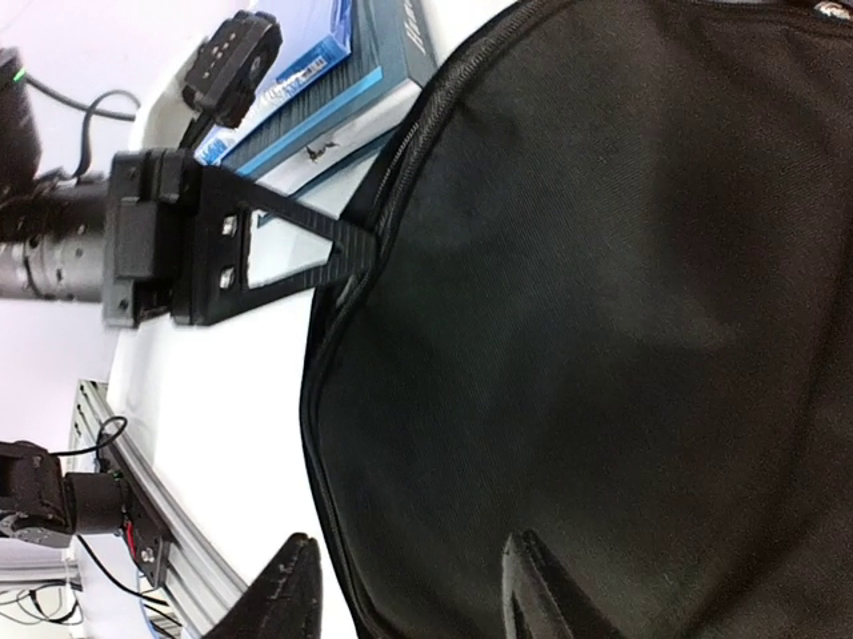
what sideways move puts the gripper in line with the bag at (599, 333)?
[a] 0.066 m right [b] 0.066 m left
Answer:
a
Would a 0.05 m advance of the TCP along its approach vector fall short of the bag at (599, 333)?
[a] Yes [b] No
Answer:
a
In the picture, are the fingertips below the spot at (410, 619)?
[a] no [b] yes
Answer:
a
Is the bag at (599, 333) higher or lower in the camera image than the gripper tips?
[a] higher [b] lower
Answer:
a
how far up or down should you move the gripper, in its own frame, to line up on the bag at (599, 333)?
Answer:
0.010 m up
